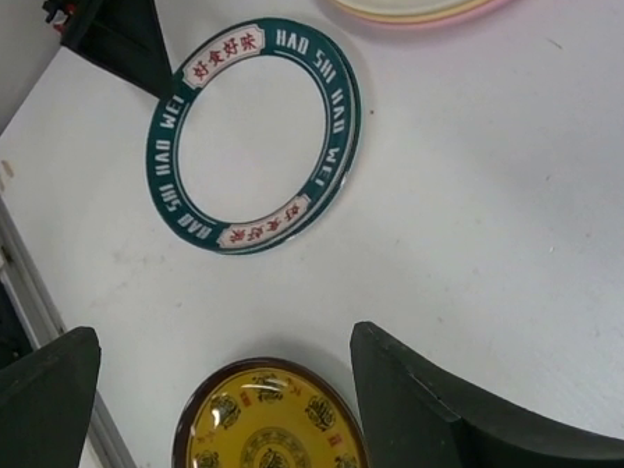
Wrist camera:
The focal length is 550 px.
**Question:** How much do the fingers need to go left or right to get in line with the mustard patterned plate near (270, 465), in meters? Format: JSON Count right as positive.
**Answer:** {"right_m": 0.024}

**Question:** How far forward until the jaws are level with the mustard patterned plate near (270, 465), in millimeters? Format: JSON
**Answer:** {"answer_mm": 54}

